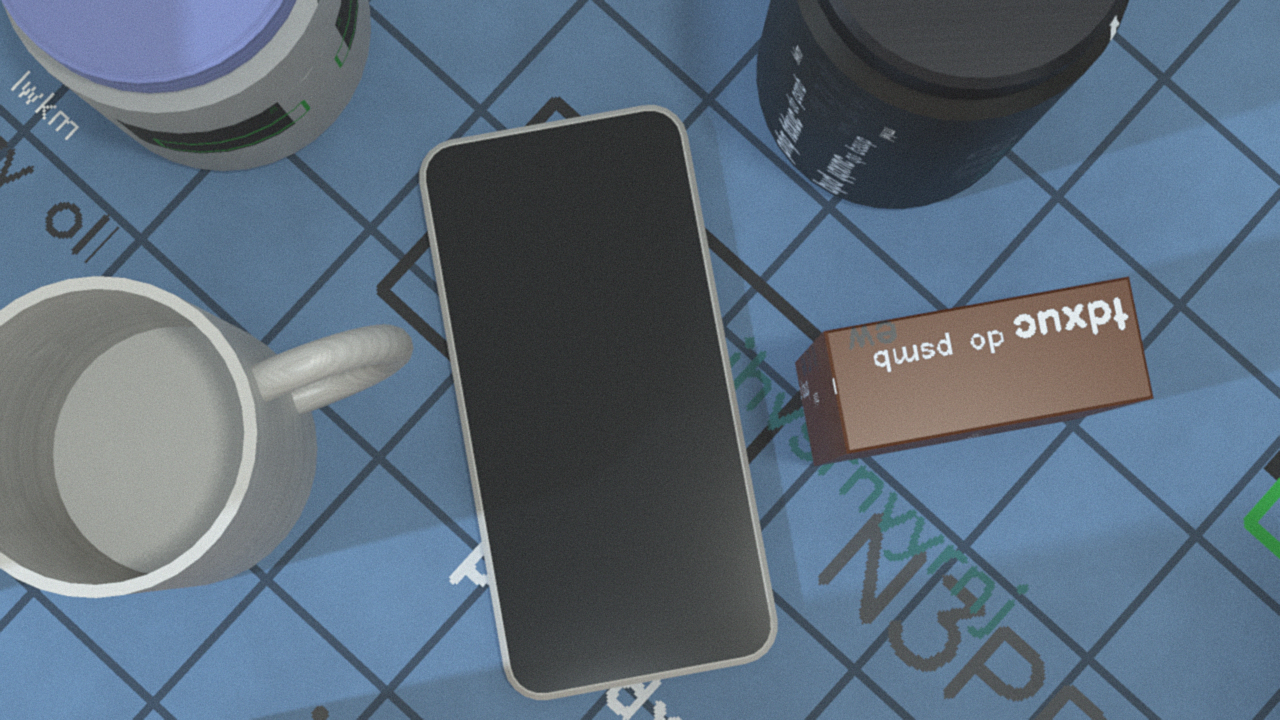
Operator: Depth to the box located at (972, 371), please. [cm] Leave out the unit.
Robot: 48.2
Operator: Guess how far point (1210, 123) is from the lens. [cm] Leave out the unit.
Robot: 58.0
Operator: How far away from the viewer does the mug located at (158, 435) sit (cm)? Leave out the unit.
Robot: 56.8
Operator: Camera-to-point (1272, 161) range (cm)? Leave out the unit.
Robot: 57.9
Operator: Estimate how far from the lens the phone located at (597, 403) is. [cm] Leave out the unit.
Robot: 56.4
Operator: How far back from the lens is point (189, 50) (cm)? Leave out the unit.
Robot: 47.4
Operator: Tell me how far into the scene point (536, 549) sits, measured from the camera. [cm] Leave out the unit.
Robot: 56.1
